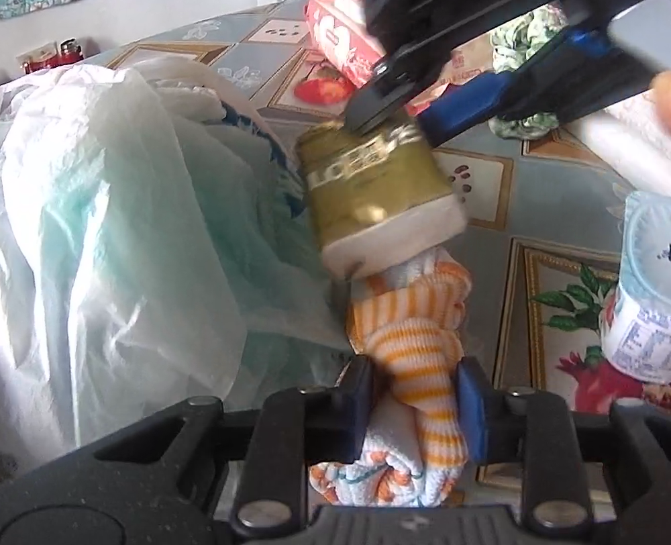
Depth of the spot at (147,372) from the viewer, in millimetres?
129 mm.
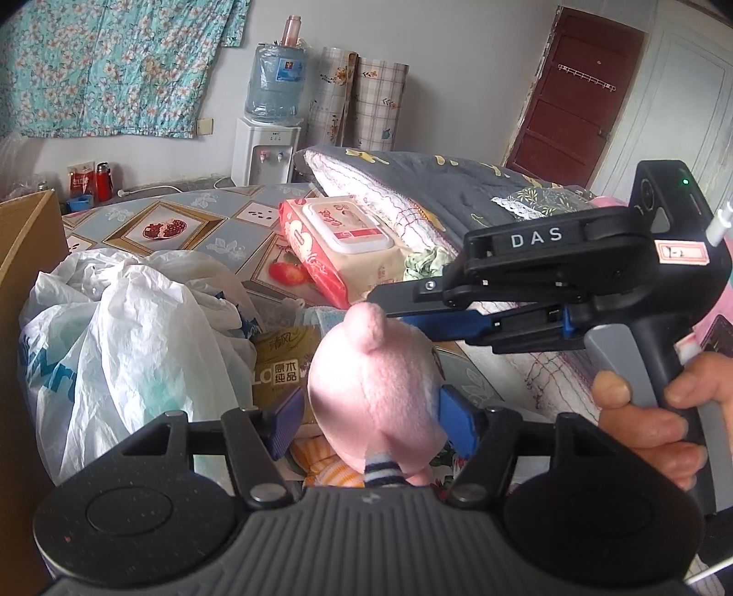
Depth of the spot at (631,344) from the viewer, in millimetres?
131 mm.
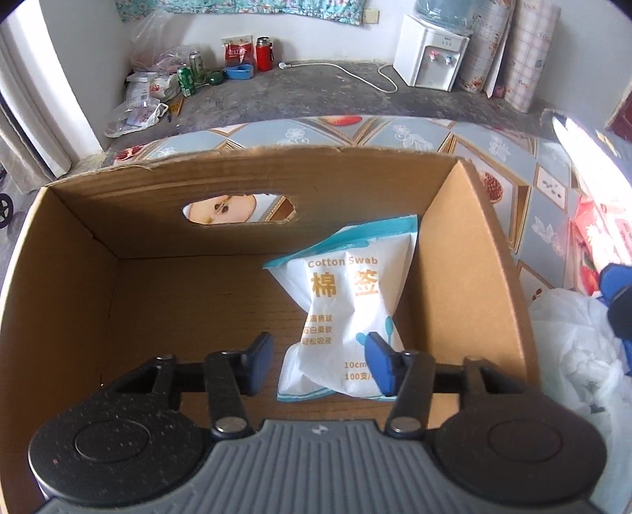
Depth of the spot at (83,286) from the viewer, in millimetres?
175 mm.
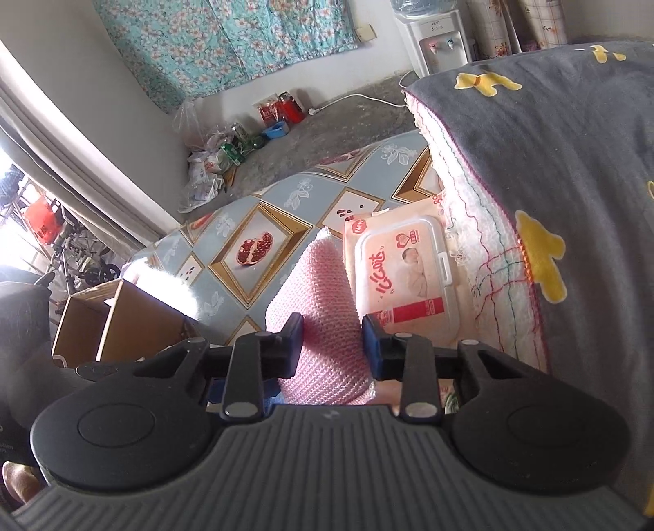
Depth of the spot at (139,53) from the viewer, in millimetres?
1219 mm.
